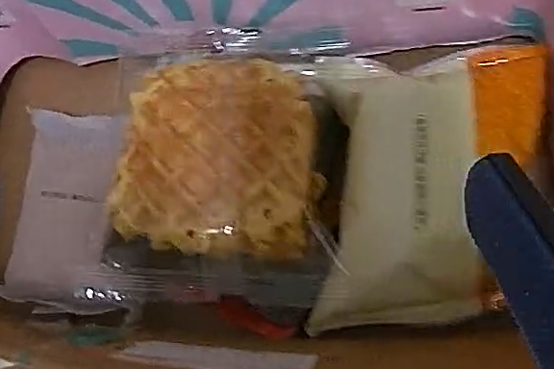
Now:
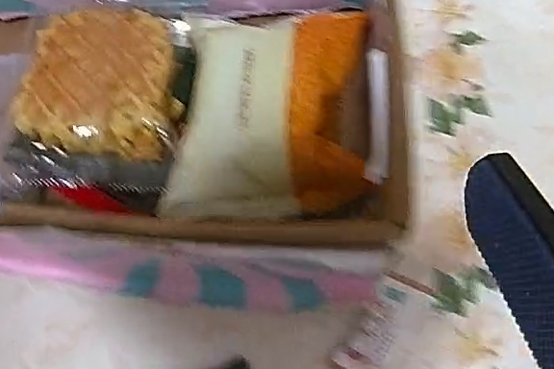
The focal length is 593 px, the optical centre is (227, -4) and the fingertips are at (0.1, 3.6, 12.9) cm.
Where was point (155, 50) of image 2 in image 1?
[292, 119]
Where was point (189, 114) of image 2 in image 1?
[346, 202]
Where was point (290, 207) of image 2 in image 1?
[474, 308]
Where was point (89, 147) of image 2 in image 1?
[215, 251]
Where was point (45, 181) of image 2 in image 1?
[159, 293]
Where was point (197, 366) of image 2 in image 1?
out of view
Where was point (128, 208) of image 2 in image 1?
[269, 323]
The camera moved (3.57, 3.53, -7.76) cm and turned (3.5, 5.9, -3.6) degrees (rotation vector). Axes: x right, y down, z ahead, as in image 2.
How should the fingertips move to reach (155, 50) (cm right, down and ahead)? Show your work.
Same point in image 1: (292, 119)
Lens distortion: small
Without the rotation = (292, 119) rotated by (-3.5, -5.9, 3.6) degrees = (222, 159)
Disparity in y = 159 - 50 = 109 px
Pixels from centre = 159 - (-4) = 163 px
Depth = (focal length * move down - pixels from centre * move ahead) / disparity = (593 * 3.53 - 163 * (-7.76)) / 109 = (2093.29 - (-1264.88)) / 109 = 3358.17 / 109 = 30.8 cm
Right of the camera = (x - centre x) * depth / focal length = (155 - 227) * 30.8 / 593 = -3.7 cm
Down from the camera = (y - centre y) * depth / focal length = (50 - (-4)) * 30.8 / 593 = 2.8 cm
Offset = (right, down, depth) - fingertips = (-3.7, 2.8, 30.8) - (0.1, 3.6, 12.9) = (-3.8, -0.8, 17.9) cm
Would the fingertips close on that exact spot? no
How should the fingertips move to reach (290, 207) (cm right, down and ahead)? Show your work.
Same point in image 1: (474, 308)
Lens distortion: too large to triangulate
Depth ≈ 26.7 cm
Right of the camera ≈ 3.0 cm
Down from the camera ≈ 10.0 cm
Offset = (right, down, depth) - fingertips = (3.0, 10.0, 26.7) - (0.1, 3.6, 12.9) = (2.9, 6.4, 13.8) cm
Would the fingertips close on that exact spot? no
